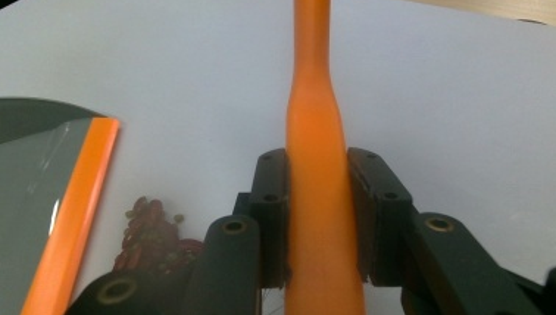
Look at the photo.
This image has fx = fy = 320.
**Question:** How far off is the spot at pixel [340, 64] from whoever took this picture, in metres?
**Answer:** The depth is 0.256 metres.

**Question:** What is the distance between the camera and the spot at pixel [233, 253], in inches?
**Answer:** Depth: 2.4 inches.

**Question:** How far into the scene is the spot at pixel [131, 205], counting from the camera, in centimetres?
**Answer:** About 19.6 centimetres.

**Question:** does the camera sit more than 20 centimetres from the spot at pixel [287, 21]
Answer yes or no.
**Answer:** yes

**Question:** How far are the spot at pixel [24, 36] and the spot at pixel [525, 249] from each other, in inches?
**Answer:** Estimated: 18.5 inches.

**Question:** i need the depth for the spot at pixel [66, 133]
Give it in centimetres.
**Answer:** Roughly 24.3 centimetres from the viewpoint.

